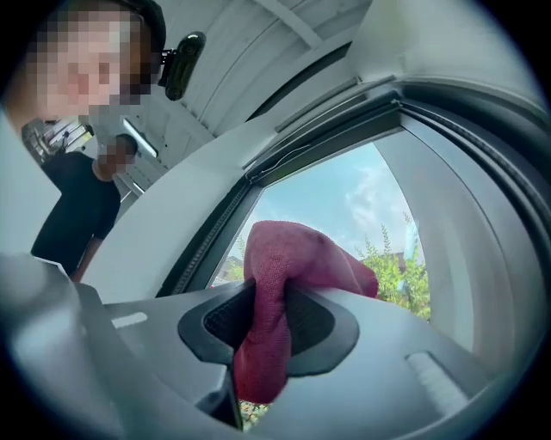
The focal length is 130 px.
point (x=285, y=315) distance to camera ... 9.0 cm.
camera depth of point (x=323, y=100) ... 70.3 cm.
larger camera distance point (x=218, y=222) or point (x=313, y=313) ... Point (x=218, y=222).
distance camera to point (x=258, y=237) ... 11.3 cm.
